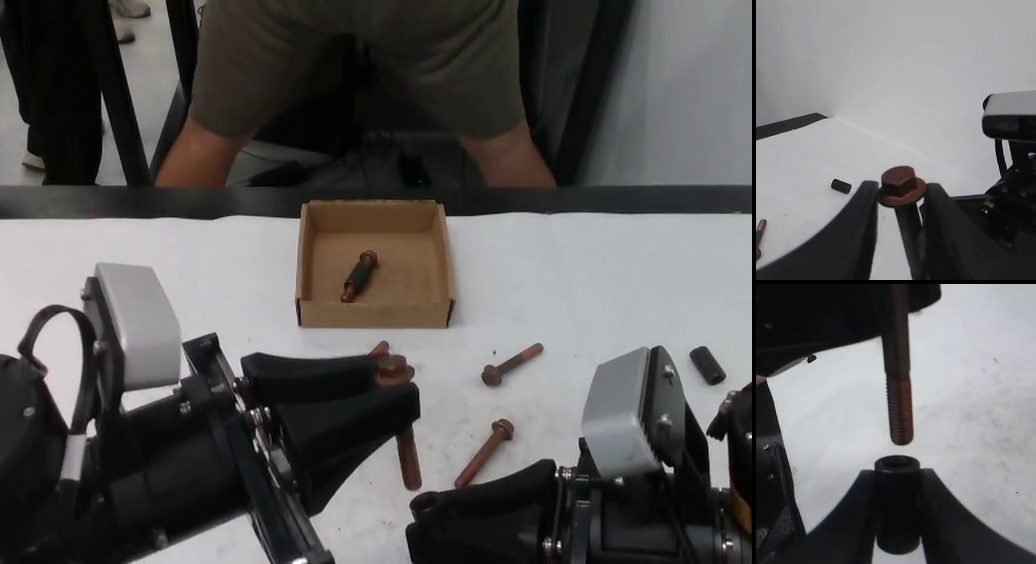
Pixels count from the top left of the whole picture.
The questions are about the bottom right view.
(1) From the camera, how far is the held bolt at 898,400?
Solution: ~10.6 cm
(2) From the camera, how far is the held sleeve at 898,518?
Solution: ~10.7 cm
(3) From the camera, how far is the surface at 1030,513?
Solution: ~25.9 cm
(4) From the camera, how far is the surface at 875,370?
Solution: ~50.8 cm
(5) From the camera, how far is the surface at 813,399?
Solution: ~51.9 cm
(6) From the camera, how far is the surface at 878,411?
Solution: ~42.9 cm
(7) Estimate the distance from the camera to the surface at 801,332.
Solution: ~12.0 cm
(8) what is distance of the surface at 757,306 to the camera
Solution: ~11.6 cm
